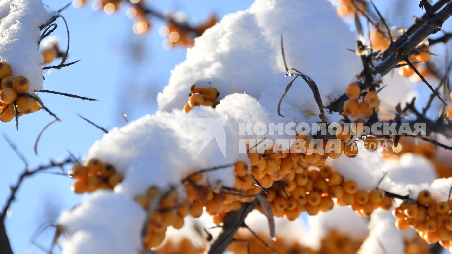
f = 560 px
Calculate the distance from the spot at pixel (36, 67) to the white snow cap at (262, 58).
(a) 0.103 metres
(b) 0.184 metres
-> (a) 0.103 metres
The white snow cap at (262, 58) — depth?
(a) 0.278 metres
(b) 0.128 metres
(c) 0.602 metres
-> (a) 0.278 metres
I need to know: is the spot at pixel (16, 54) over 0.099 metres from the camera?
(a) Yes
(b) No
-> (a) Yes
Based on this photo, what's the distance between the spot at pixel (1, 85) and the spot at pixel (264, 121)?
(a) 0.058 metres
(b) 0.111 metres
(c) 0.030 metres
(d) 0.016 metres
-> (b) 0.111 metres
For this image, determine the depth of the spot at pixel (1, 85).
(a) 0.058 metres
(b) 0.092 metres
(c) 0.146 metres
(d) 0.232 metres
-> (d) 0.232 metres
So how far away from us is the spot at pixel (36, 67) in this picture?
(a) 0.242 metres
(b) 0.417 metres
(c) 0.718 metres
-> (a) 0.242 metres
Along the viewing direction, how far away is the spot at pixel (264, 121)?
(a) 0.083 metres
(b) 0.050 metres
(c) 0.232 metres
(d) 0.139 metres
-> (c) 0.232 metres
